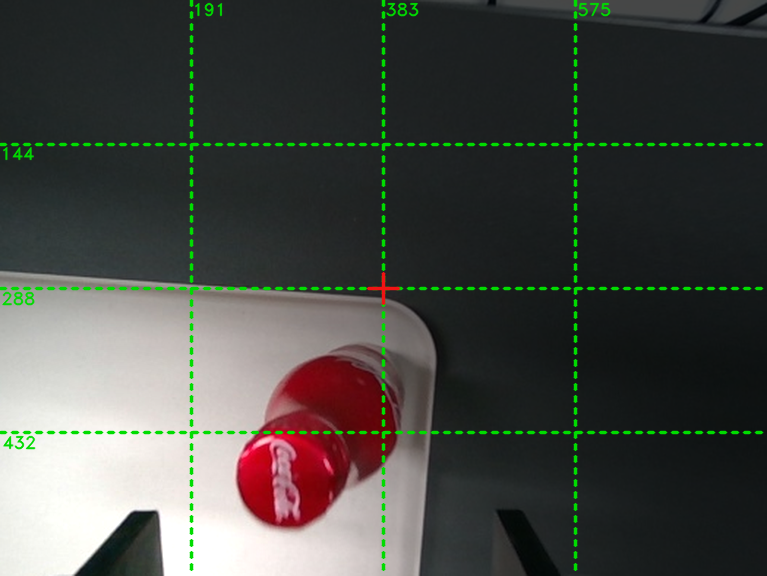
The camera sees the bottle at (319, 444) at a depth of 0.17m.
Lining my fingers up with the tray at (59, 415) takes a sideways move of 0.17m left.
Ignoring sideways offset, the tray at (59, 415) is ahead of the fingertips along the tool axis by 0.18m.
